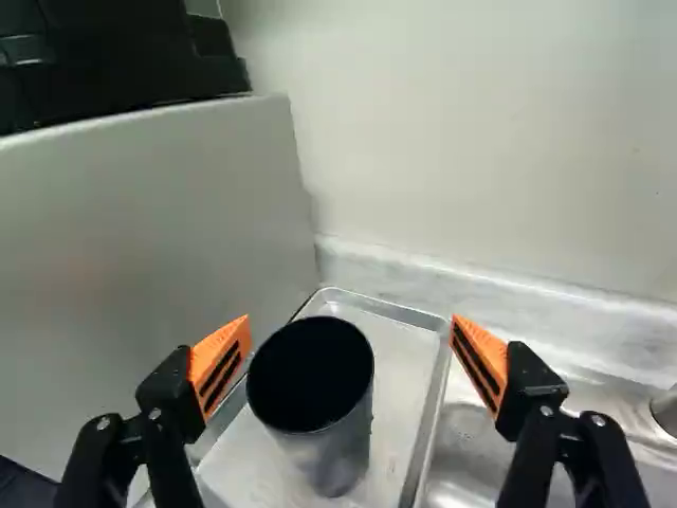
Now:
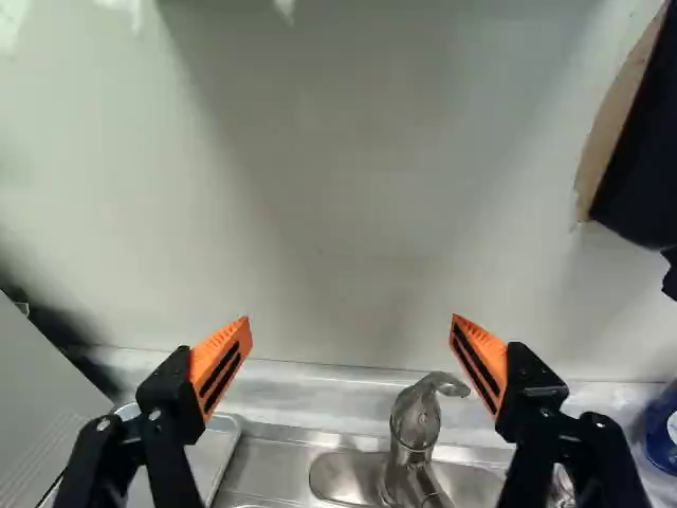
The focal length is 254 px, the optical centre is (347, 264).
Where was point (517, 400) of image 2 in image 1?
on the gripper
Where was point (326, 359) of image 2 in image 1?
[576, 274]
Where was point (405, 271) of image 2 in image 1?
out of view
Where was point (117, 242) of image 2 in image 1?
[406, 97]
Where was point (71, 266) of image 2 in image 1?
[333, 131]
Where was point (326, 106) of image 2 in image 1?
out of view
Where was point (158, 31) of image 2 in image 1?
out of view
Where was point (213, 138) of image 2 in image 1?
out of view
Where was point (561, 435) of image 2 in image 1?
on the gripper
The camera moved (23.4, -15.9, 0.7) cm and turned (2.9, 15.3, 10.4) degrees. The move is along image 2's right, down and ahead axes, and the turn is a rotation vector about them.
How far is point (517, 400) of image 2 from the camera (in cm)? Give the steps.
In image 1: it moves with the camera, so can't triangulate
Depth by eye: about 11.0 cm
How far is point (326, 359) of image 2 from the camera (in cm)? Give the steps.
In image 1: (576, 274)
Lens distortion: small
With the camera's turn undone = (576, 274) rotated by (-2.9, -15.3, -10.4) degrees = (475, 255)
Disparity in x = 475 - 326 = 149 px
Pixels from centre = 475 - 347 = 128 px
Depth = (focal length * move right - pixels from centre * move ahead) / disparity = (254 * 23.4 - 128 * 0.7) / 149 = (5943.6 - 89.6) / 149 = 5854 / 149 = 39.3 cm
